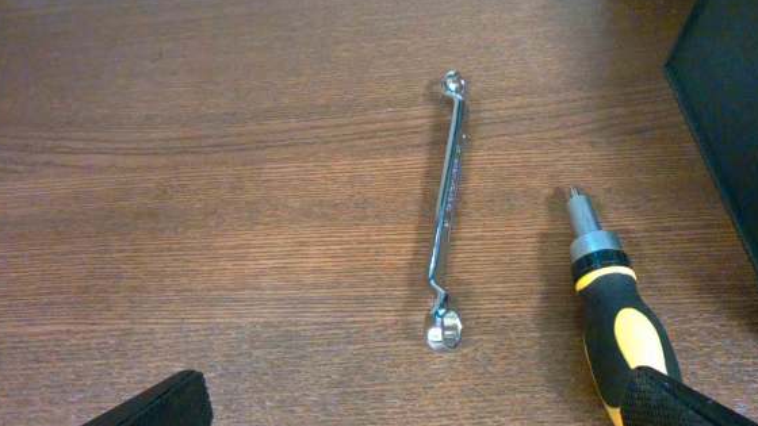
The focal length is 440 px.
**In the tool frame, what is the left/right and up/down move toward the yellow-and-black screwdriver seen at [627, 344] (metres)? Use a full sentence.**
To center the yellow-and-black screwdriver seen at [627, 344] on the tool axis, the gripper moves 0.076 metres right and 0.032 metres down.

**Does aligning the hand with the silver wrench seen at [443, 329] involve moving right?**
Yes

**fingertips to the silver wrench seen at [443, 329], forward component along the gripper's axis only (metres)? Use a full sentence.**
Counting only the direction the gripper points, the silver wrench seen at [443, 329] is ahead of the jaw tips by 0.085 metres.

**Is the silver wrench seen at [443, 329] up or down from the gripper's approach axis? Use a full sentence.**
In the end effector's frame, pointing straight at the silver wrench seen at [443, 329] requires the gripper to move down.

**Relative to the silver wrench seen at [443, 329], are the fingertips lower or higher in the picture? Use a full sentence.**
The fingertips are lower in the picture.

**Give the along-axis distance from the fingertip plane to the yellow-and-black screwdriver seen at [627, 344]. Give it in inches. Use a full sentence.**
Counting only the direction the gripper points, the yellow-and-black screwdriver seen at [627, 344] is ahead of the jaw tips by 2.1 inches.

